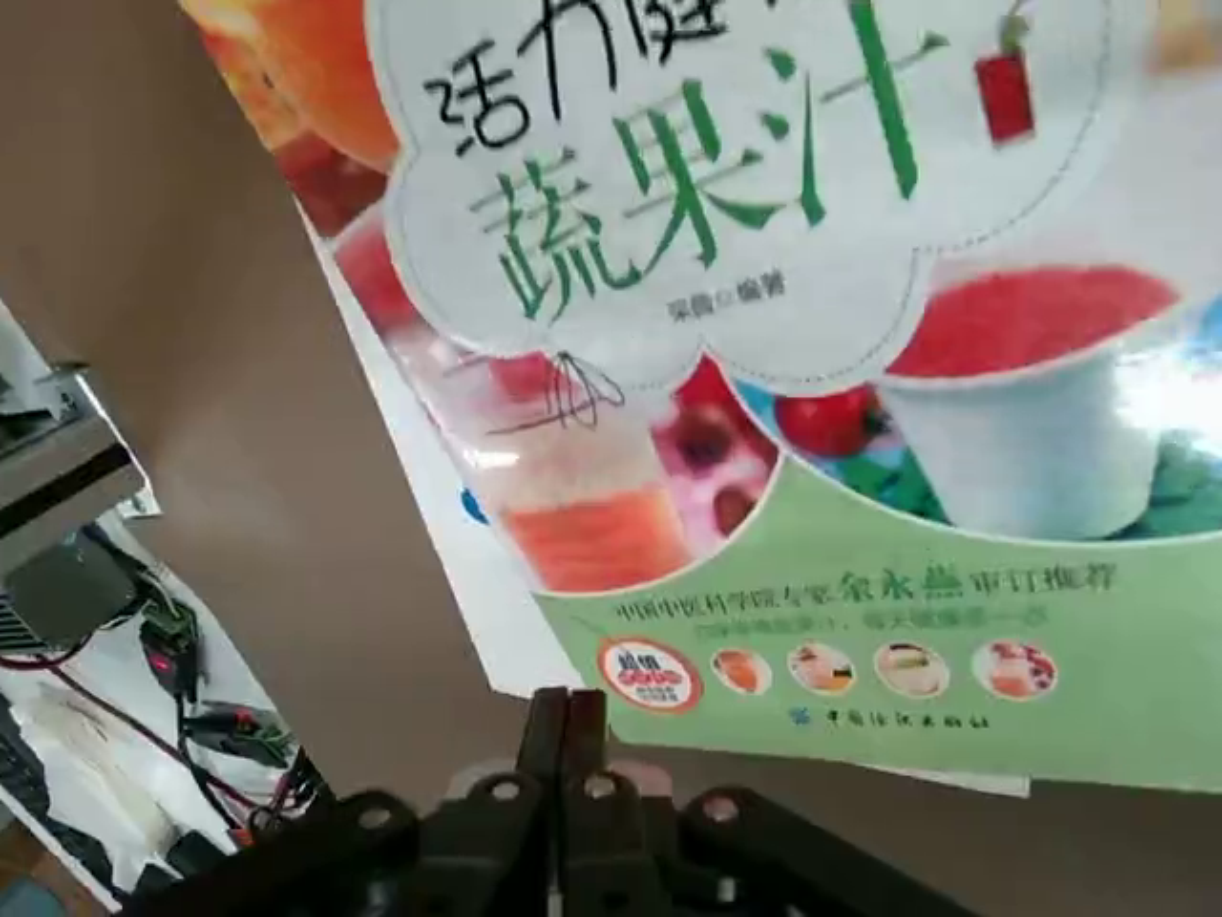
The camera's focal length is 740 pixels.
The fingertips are 3.8 inches off the tabletop.
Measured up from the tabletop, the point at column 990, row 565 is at 2.1 inches.
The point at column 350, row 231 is 2.2 inches above the tabletop.
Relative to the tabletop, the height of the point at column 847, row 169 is 2.1 inches.
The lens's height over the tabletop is 7.3 inches.
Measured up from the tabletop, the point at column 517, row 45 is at 2.2 inches.
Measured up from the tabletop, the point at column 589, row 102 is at 2.2 inches.
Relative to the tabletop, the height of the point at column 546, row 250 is 2.2 inches.
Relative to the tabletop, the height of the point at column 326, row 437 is 0.0 inches.
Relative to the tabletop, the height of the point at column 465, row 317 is 2.2 inches.
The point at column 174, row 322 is 0.0 inches above the tabletop.
